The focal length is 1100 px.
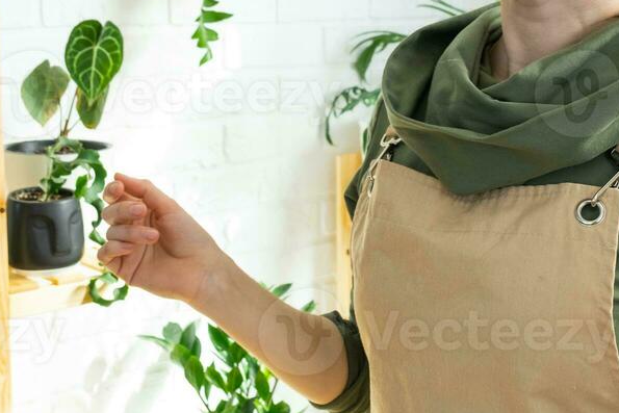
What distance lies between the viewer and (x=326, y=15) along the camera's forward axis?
2.21 m

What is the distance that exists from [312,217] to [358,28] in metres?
0.40

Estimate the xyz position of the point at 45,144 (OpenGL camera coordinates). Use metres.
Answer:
(-0.42, 0.10, -1.76)

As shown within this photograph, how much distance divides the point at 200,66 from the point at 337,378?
904 mm

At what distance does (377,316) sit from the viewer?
1.15m

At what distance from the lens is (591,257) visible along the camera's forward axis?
3.27ft

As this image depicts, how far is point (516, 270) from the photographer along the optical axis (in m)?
1.04

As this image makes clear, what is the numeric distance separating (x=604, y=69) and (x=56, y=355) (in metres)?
1.19

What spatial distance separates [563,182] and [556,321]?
0.43 ft

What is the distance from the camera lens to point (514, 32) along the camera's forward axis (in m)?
1.15

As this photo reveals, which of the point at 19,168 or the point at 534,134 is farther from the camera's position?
the point at 19,168

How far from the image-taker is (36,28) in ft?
5.90

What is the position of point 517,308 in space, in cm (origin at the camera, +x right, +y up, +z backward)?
(19, -9, -103)

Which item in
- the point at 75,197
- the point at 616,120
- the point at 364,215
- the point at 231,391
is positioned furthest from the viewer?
the point at 231,391

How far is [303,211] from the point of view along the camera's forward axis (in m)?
2.25

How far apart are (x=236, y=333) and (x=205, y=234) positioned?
0.37 ft

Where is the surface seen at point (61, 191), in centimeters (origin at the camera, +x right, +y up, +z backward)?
(-37, 2, -166)

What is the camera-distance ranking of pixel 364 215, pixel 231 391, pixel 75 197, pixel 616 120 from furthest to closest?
1. pixel 231 391
2. pixel 75 197
3. pixel 364 215
4. pixel 616 120

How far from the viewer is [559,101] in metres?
1.06

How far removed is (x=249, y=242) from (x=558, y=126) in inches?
47.4

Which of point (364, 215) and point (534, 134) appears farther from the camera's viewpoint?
point (364, 215)

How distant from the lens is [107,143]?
1.86 meters
